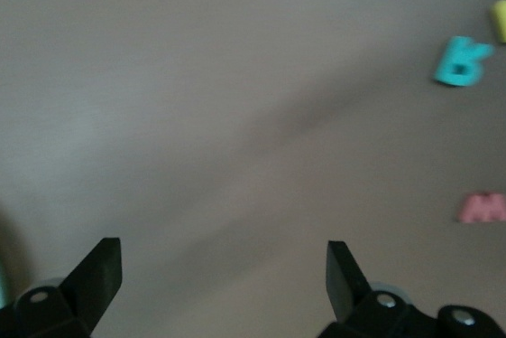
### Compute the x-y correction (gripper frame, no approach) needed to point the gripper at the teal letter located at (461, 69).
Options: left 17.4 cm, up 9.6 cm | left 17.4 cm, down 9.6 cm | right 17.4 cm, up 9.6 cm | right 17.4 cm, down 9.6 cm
right 17.4 cm, up 9.6 cm

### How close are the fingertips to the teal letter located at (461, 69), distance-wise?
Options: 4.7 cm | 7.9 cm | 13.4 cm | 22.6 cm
22.6 cm

